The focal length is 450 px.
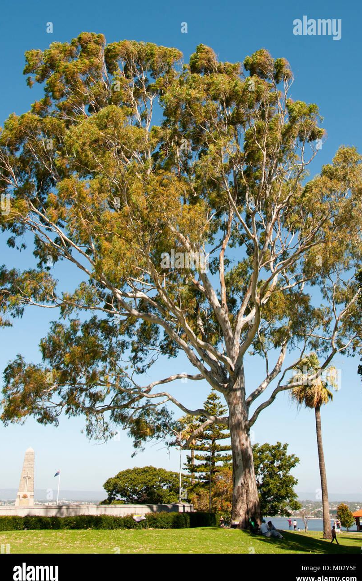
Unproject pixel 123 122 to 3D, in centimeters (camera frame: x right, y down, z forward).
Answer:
(-197, -571, 1534)

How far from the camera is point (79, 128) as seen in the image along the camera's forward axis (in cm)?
1499

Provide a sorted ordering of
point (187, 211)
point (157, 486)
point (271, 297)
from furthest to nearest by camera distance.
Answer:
point (157, 486) → point (271, 297) → point (187, 211)

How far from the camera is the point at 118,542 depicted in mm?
10298

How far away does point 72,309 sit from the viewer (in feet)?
54.1

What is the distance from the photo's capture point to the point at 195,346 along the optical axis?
1535 centimetres

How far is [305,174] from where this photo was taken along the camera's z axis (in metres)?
15.9

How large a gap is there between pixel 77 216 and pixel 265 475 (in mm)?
20868

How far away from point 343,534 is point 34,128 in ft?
91.4

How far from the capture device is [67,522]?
46.4ft

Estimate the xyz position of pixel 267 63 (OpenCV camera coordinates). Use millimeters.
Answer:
(3031, -7945, 15714)

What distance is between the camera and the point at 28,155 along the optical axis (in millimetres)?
16959

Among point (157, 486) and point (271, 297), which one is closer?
point (271, 297)

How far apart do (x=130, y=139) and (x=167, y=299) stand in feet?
19.2

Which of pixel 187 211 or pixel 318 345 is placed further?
pixel 318 345

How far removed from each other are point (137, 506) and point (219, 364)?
6.69 meters

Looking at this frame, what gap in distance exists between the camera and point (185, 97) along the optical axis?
50.4 feet

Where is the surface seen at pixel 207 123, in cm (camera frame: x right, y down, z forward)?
(91, -587, 1580)

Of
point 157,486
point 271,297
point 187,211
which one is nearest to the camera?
point 187,211

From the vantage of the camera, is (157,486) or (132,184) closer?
(132,184)

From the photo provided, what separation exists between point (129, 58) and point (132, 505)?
17844mm

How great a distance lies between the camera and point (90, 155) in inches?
582

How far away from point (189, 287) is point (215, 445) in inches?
711
